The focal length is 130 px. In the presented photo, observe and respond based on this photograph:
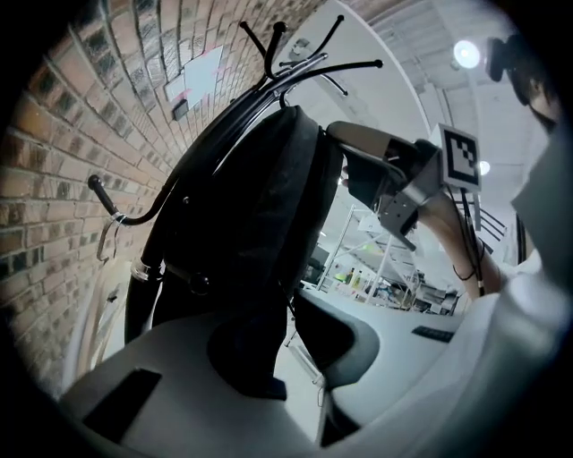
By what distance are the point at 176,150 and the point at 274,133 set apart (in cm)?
93.2

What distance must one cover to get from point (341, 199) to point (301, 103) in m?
2.364

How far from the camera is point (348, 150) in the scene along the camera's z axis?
0.140m

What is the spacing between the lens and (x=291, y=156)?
0.369 feet

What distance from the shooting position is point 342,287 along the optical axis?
127.2 cm

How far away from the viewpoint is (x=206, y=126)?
0.767 m

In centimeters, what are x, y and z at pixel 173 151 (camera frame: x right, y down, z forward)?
(-67.9, -45.5, 60.1)

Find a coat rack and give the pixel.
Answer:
(304, 67)

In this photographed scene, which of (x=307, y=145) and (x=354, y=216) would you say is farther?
(x=354, y=216)

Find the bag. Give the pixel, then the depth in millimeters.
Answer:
(260,207), 109 millimeters

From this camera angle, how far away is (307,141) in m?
0.121

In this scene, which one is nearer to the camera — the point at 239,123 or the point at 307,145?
the point at 307,145

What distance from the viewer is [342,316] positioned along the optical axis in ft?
0.199

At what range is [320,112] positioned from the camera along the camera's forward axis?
4.655 feet

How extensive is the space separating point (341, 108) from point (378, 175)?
6.045 feet

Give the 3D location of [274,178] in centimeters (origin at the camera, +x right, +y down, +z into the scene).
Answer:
(-1.1, -4.2, 11.1)

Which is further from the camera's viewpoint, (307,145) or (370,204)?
(370,204)

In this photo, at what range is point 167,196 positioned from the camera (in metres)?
0.136

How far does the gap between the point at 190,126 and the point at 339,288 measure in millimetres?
1806
